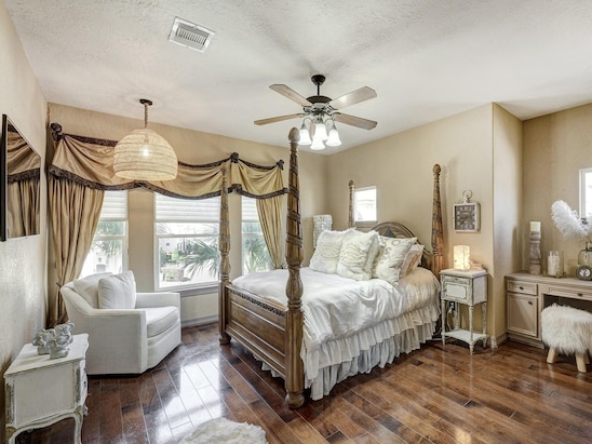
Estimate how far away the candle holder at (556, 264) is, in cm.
340.5
